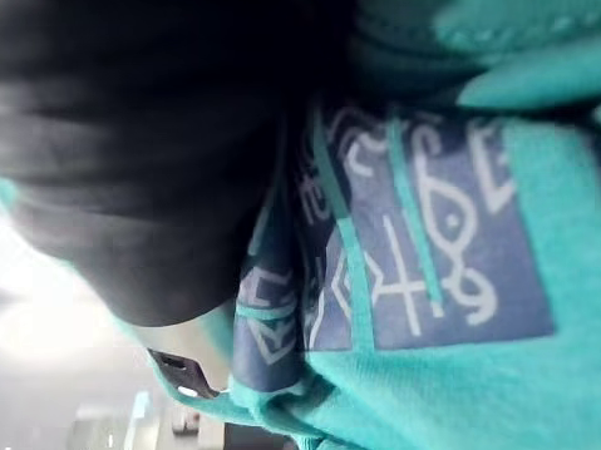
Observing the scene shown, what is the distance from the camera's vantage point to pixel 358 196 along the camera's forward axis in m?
0.06

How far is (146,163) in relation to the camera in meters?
0.07

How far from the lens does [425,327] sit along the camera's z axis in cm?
6.0

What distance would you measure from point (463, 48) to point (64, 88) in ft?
0.19

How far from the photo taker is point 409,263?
6.0 cm

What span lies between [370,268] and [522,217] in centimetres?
2.4

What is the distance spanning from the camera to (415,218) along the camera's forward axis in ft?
0.19

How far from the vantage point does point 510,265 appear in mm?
52

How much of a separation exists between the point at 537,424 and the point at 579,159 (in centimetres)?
3.8

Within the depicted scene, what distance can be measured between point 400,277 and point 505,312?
0.62 inches

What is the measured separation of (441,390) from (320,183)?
0.04 metres

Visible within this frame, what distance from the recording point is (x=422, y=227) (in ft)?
0.19

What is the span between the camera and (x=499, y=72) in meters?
0.06

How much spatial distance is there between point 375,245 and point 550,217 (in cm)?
2.4

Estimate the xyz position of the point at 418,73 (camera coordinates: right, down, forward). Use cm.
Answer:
(2.0, -2.6, 6.7)

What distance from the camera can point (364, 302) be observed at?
2.59 inches

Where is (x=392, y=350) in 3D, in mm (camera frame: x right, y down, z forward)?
(16, 22, 64)

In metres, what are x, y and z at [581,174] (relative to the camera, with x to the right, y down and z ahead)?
(0.035, -0.006, 0.048)
